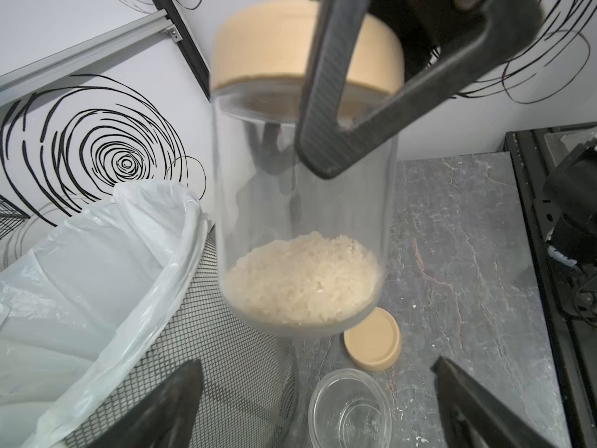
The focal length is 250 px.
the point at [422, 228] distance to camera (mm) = 458
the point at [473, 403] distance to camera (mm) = 67
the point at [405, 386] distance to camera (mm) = 313
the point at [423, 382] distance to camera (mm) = 308
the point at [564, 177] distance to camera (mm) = 266
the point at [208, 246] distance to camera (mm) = 226
